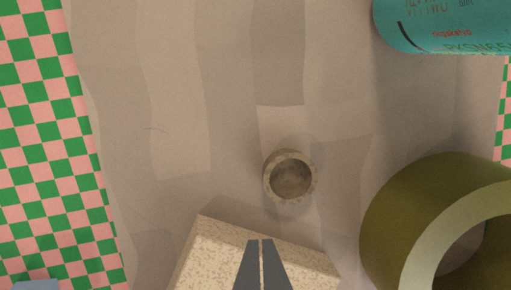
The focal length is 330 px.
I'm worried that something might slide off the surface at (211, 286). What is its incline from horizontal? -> approximately 0°
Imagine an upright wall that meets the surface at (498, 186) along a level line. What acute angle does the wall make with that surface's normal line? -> approximately 0°
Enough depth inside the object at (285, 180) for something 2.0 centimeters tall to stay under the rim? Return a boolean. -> false
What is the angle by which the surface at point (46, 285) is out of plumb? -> approximately 0°
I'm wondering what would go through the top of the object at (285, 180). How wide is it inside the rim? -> approximately 2.5 centimeters
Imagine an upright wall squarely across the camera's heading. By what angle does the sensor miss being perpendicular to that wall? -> approximately 18°
